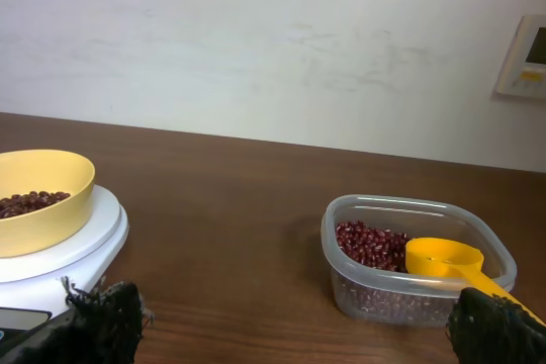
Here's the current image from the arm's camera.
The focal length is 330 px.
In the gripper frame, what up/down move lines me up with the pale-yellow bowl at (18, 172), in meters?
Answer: The gripper should go 0.053 meters down.
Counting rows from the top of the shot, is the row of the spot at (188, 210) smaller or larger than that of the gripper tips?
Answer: The row number is smaller for the spot at (188, 210).
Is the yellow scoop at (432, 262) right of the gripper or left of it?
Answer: Right for the yellow scoop at (432, 262).
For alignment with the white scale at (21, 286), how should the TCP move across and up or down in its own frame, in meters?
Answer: The gripper should go 0.223 meters left and 0.113 meters down.
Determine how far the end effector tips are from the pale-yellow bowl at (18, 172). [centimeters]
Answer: It measures 36.0 centimeters.
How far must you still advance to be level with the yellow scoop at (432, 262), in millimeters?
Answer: 151 millimeters.
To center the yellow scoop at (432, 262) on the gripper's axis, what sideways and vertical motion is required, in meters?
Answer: You'd move 0.110 meters right and 0.105 meters down.
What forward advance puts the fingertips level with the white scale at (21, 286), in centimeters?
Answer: Close to 12.8 centimeters.
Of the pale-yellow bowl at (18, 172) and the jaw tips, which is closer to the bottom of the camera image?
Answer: The jaw tips are closer to the bottom edge than the pale-yellow bowl at (18, 172).
